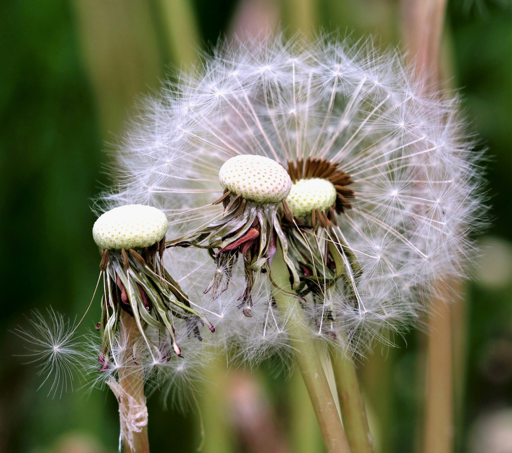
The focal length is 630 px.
The z-distance from the camera to the dandelion stem at 351,403 is 0.071m.
Judging by eye, the spot at 78,176 is 0.117m from the camera.
The distance from the camera to the tan plant stem at 439,380 is 0.098m.
The distance from the camera to the dandelion seed at 52,349 comes out to 0.072m.
